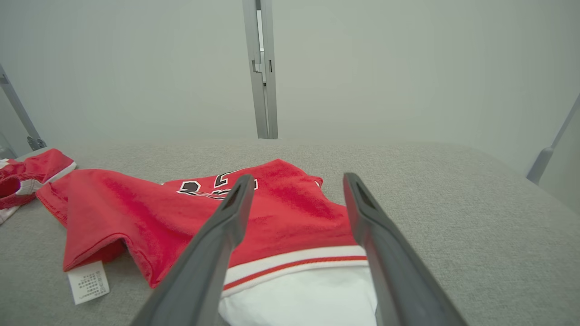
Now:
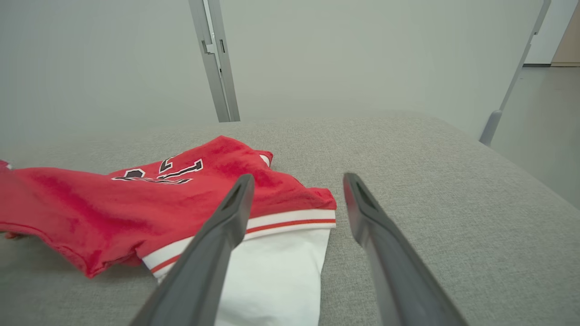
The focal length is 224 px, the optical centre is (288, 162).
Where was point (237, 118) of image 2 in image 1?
[275, 136]
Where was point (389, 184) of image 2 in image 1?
[443, 224]
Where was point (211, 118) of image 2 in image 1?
[252, 136]
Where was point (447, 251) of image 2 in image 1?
[507, 306]
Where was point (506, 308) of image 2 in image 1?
out of view
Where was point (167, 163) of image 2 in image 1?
[222, 178]
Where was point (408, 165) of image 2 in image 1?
[462, 205]
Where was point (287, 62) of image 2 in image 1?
[330, 84]
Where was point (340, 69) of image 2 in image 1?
[383, 94]
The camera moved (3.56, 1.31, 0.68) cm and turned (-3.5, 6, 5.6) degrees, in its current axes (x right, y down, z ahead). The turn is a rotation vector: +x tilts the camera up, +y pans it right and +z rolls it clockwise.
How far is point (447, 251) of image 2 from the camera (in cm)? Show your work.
Match in image 1: (507, 306)
Lens distortion: too large to triangulate
Depth by eye ≈ 20.5 cm
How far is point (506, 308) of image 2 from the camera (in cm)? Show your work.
Match in image 1: out of view, so can't triangulate
Depth by eye ≈ 16.7 cm
